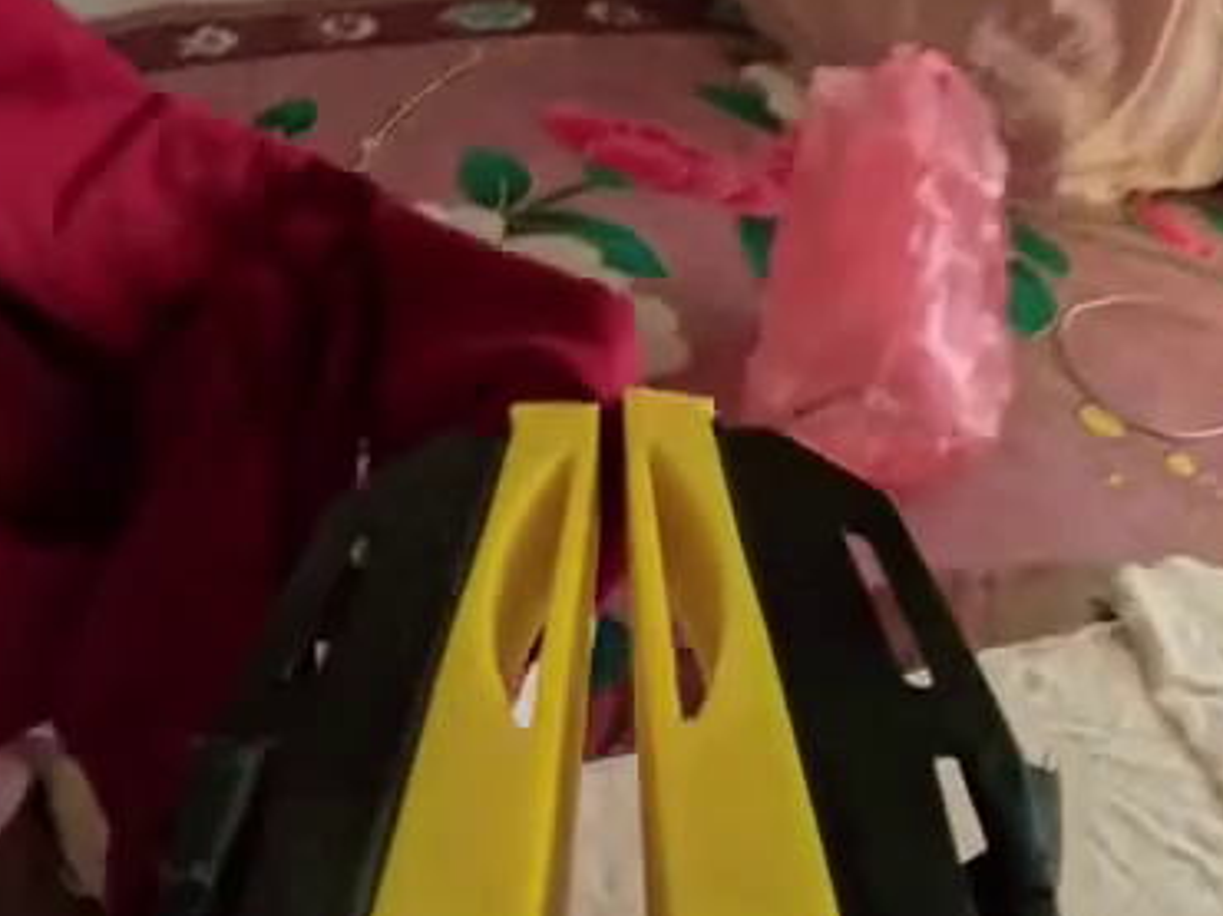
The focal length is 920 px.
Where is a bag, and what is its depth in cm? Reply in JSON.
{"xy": [884, 322], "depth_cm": 66.6}
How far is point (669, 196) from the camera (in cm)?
108.6
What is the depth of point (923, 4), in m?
1.24
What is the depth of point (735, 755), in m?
0.07
